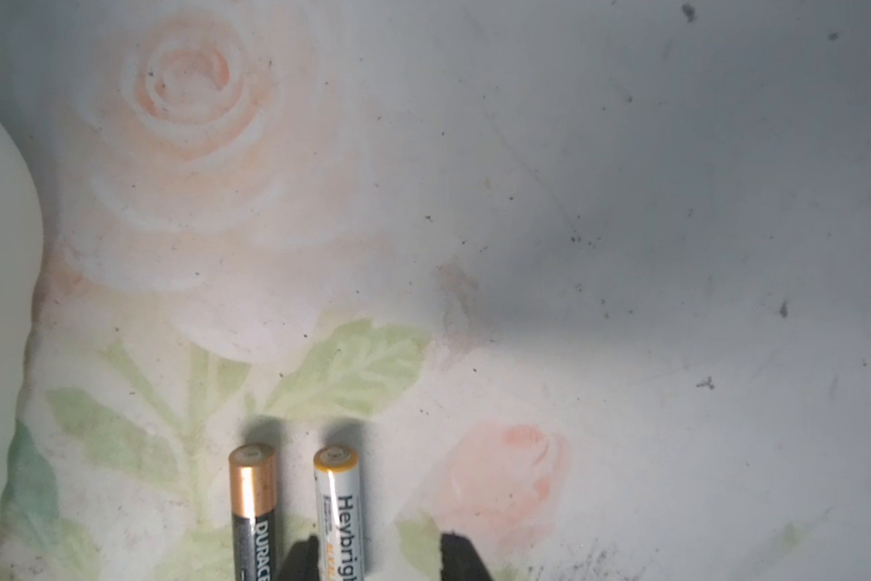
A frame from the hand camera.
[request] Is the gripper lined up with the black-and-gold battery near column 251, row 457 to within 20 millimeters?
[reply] no
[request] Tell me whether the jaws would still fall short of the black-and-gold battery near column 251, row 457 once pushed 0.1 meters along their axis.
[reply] no
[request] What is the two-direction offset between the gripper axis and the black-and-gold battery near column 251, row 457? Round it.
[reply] left by 4 centimeters / down by 2 centimeters
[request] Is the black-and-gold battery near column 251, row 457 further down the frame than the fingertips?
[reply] no
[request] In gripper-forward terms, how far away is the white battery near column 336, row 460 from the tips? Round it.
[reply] 5 centimeters
